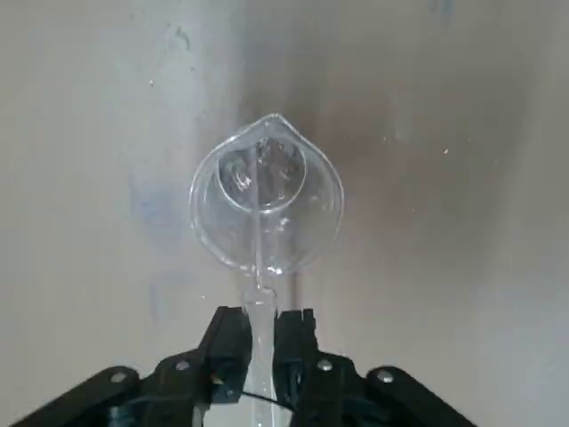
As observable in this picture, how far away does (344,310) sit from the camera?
0.32 meters

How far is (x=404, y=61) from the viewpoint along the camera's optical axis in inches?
9.75

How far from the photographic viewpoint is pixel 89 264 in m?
0.28

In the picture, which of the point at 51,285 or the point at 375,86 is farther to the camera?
the point at 51,285

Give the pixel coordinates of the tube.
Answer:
[259,313]

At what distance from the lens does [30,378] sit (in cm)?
31.2

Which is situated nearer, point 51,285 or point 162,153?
point 162,153

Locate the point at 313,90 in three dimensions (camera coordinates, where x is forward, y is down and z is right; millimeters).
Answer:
(249, -92, 19)

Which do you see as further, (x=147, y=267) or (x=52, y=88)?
(x=147, y=267)

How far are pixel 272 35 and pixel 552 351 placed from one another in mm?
412

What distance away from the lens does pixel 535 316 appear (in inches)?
13.38

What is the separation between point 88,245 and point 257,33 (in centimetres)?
20.8

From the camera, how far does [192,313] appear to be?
0.996 ft

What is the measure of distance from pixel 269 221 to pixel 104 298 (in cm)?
15.7

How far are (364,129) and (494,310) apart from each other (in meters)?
0.23

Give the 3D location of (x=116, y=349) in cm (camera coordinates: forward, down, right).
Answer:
(30.9, 12.0, -15.4)

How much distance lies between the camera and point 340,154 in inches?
10.50

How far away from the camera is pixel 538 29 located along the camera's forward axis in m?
0.25
